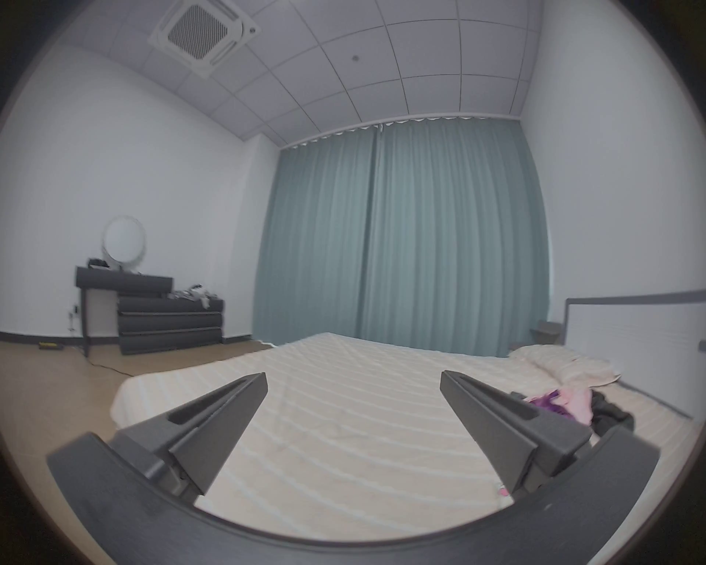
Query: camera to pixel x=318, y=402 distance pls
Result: It's 1.9 feet away.
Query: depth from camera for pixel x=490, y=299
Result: It's roughly 4.6 feet from the lens.
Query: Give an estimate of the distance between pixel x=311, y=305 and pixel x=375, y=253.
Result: About 2.8 feet, straight-line.
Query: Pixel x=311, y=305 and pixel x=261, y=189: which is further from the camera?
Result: Pixel x=261, y=189 is deeper.
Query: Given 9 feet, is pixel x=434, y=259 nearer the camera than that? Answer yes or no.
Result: Yes
